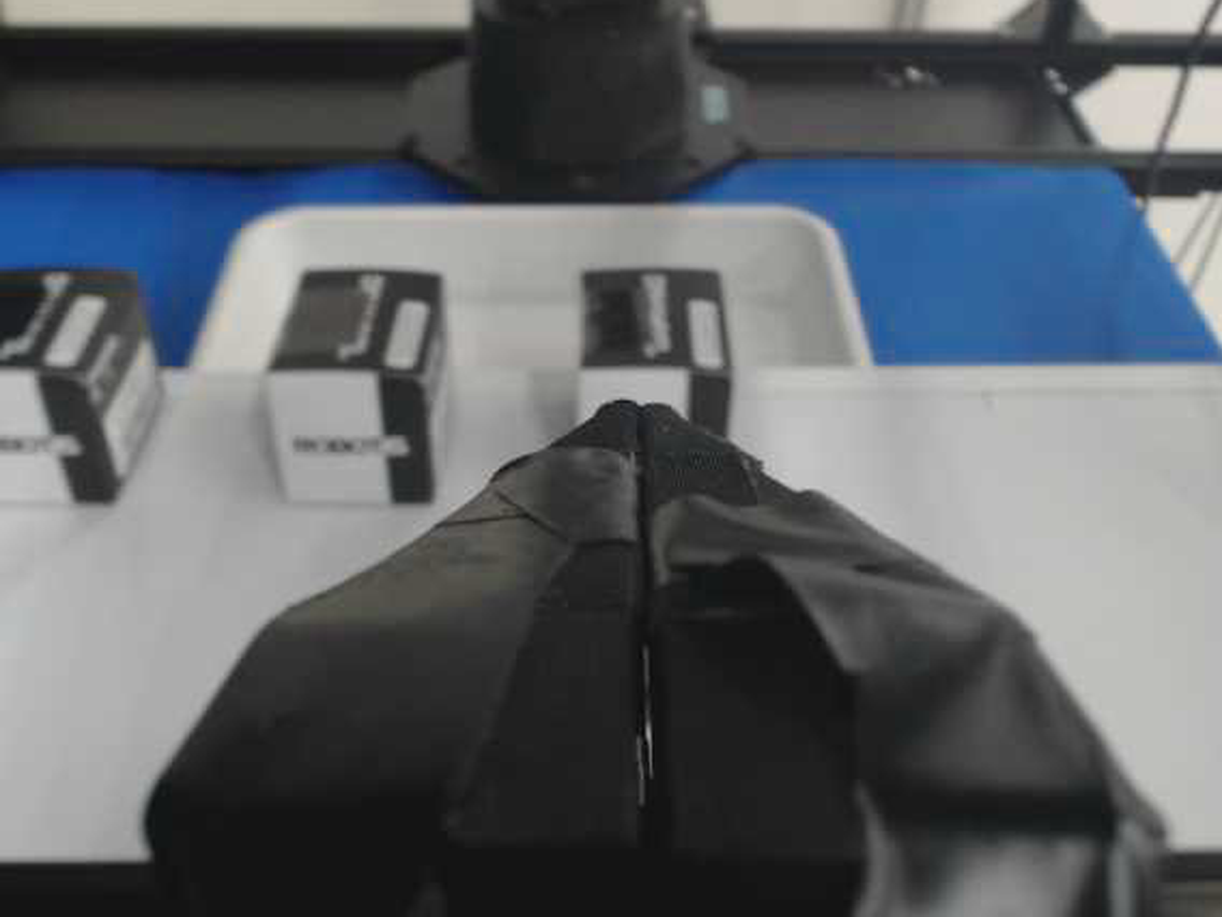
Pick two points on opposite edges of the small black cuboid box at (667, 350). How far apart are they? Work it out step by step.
Physical size ~ 4.7 cm
Edge pixels: (585, 347), (731, 353)
Size in pixels = sqrt((731 - 585)**2 + (353 - 347)**2) = 146 px
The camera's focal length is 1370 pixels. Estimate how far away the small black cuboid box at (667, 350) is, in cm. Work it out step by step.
Depth = focal length * physical size / size in pixels = 1370 * 4.7 / 146 = 44.1 cm
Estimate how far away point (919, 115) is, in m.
0.86
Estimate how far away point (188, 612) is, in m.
0.41
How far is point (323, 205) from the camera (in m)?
0.75
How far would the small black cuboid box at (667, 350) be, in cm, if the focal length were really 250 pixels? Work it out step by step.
Depth = focal length * physical size / size in pixels = 250 * 4.7 / 146 = 8.0 cm
